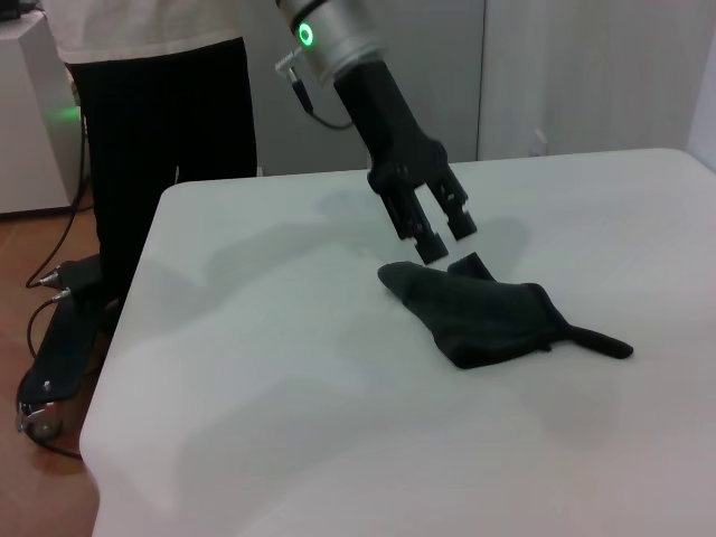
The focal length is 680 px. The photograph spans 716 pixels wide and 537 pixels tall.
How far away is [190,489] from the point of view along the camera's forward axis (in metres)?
0.399

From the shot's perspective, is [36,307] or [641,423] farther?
[36,307]

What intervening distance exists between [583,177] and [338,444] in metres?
0.447

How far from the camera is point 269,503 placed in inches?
15.36

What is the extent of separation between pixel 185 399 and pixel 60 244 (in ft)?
5.854

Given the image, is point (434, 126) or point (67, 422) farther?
point (434, 126)

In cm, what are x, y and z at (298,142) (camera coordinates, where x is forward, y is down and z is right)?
(197.8, -37.4, -19.7)

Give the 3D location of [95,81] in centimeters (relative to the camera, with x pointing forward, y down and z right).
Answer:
(122.2, -33.9, -48.2)

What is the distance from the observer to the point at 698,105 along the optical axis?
75.1 cm

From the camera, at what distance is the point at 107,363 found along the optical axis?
493 mm

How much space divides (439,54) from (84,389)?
3.915ft

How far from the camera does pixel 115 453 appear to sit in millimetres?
423

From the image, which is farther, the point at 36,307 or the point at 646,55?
the point at 36,307

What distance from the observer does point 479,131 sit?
188.5cm

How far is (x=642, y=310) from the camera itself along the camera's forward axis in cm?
53.6

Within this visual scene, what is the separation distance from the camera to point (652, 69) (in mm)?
1046

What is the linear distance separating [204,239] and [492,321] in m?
0.289

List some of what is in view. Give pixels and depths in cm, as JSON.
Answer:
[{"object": "rag", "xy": [492, 319], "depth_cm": 49.6}]
